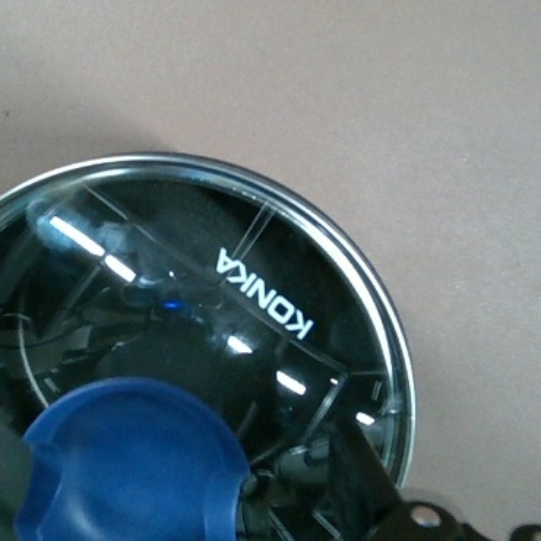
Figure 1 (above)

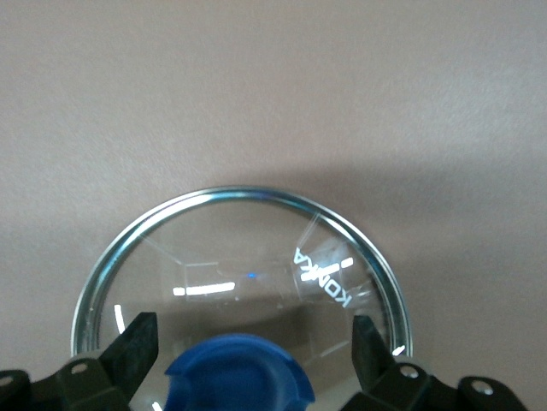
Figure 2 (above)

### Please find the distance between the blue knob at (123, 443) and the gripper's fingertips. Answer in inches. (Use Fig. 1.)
1.0

